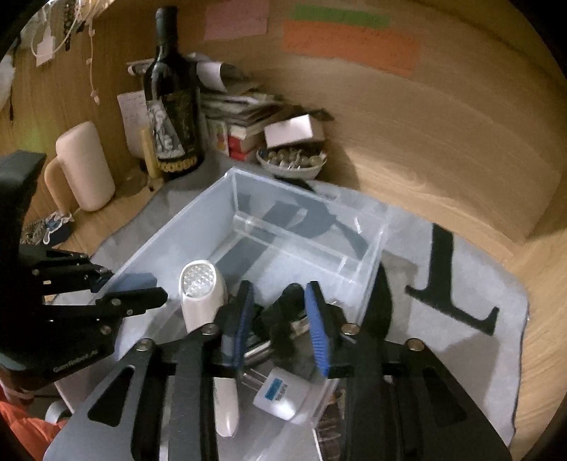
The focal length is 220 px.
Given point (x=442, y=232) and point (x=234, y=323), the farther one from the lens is point (x=442, y=232).
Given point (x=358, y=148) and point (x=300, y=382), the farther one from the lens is point (x=358, y=148).
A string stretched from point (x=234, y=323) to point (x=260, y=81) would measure 39.4 cm.
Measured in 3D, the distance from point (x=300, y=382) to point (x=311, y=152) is 30.1 cm.
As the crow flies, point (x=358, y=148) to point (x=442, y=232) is 19.2 cm.
